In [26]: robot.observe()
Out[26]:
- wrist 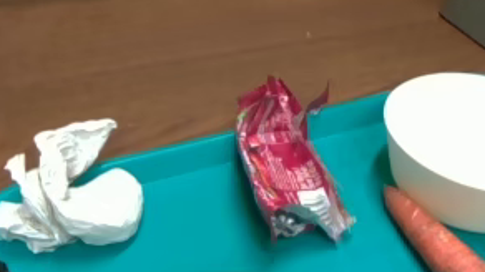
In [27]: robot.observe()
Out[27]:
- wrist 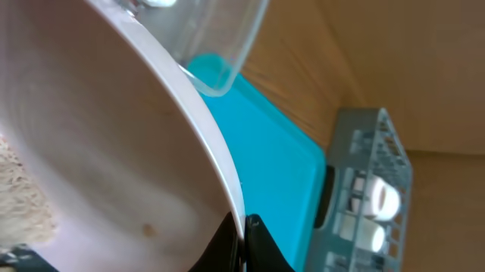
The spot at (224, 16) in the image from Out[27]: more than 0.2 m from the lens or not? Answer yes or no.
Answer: yes
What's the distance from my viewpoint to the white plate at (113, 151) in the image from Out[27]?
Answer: approximately 0.11 m
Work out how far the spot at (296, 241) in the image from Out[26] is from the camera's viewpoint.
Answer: approximately 0.31 m
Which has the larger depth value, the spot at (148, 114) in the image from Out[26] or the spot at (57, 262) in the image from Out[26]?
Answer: the spot at (148, 114) in the image from Out[26]
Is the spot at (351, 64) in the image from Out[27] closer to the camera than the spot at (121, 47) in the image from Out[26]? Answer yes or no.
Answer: no
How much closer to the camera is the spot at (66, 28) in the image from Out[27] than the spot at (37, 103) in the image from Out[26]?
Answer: 0.35 m
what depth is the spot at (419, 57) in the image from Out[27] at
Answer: approximately 0.60 m
